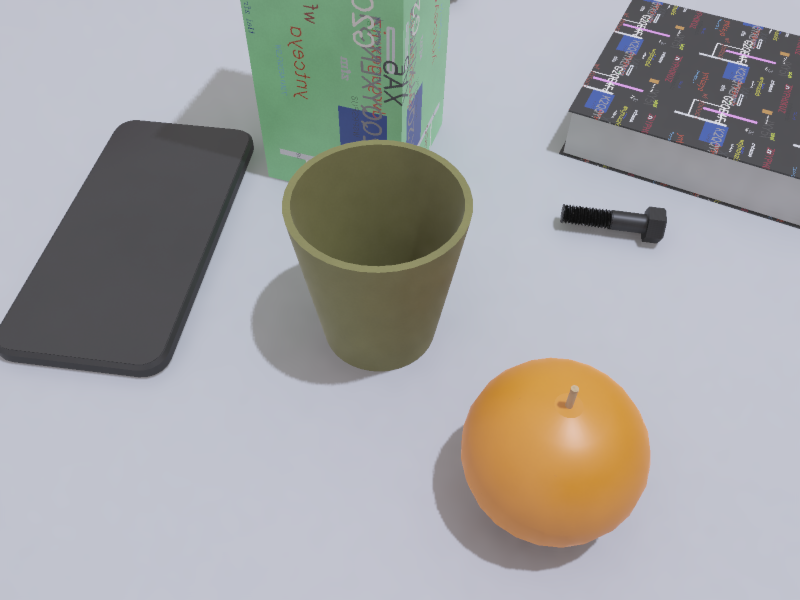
estimated 3D distance, the cup at pixel x=378, y=227 to the bolt at pixel x=620, y=220: 0.123m
width (the cup): 0.065m
the bolt depth estimate: 0.368m
